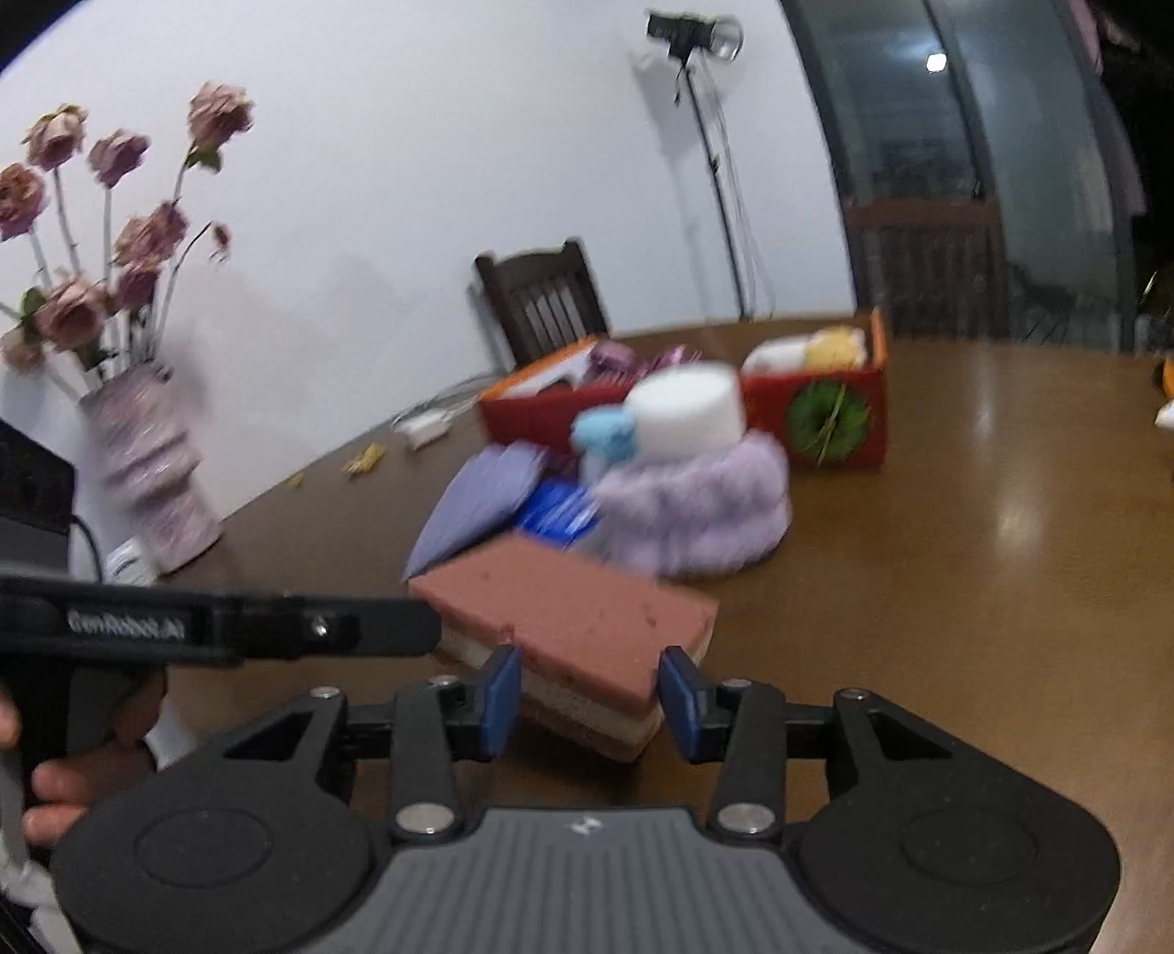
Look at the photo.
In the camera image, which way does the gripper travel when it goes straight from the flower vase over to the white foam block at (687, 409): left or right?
Right
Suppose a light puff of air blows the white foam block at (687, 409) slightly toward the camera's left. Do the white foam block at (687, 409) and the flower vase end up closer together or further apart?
Closer together
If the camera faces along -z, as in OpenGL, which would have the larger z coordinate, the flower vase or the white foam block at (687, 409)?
The white foam block
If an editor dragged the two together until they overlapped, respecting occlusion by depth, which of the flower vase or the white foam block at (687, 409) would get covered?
The flower vase
